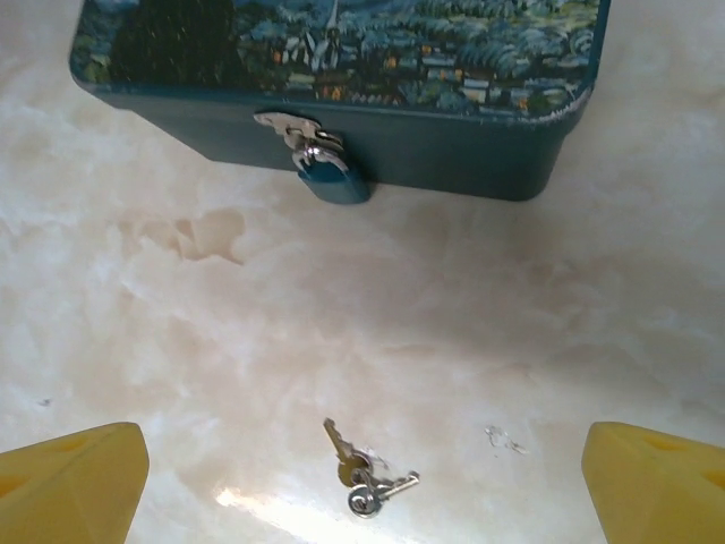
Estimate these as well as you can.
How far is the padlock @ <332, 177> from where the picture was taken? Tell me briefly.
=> About 17.8 cm.
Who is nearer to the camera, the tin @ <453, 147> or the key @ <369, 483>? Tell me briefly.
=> It looks like the tin is nearer.
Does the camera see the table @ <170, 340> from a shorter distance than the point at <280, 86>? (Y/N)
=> N
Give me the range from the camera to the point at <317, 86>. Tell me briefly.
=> The point at <317, 86> sits about 12.9 cm away.
